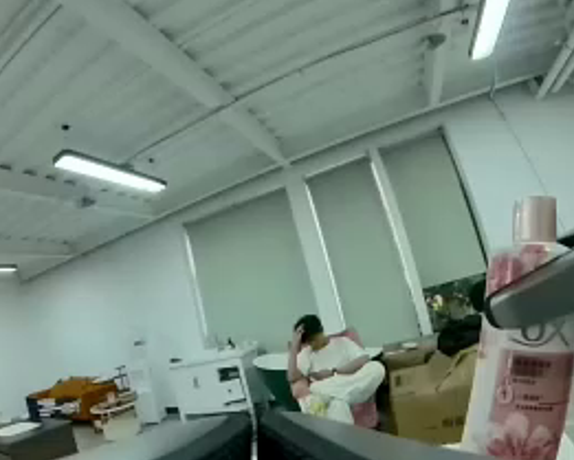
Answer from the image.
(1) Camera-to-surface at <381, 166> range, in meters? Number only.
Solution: 3.66
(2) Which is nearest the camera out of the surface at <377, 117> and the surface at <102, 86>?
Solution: surface at <102, 86>
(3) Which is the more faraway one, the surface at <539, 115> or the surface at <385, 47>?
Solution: surface at <539, 115>
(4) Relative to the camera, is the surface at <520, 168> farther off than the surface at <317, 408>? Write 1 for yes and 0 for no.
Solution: 1
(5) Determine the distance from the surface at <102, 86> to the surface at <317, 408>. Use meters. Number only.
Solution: 2.49
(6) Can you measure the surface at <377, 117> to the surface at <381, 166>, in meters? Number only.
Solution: 0.53
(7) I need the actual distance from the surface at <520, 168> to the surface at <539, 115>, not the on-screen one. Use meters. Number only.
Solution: 0.65
